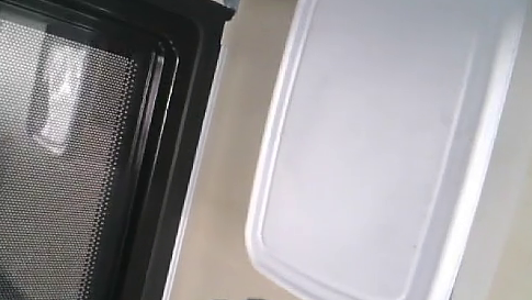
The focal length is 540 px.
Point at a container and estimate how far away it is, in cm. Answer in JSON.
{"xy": [384, 141], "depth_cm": 27.0}
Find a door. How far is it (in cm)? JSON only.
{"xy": [45, 164], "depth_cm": 41.3}
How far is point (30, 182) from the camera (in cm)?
40.9
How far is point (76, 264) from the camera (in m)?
0.446
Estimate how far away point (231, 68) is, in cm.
46.7
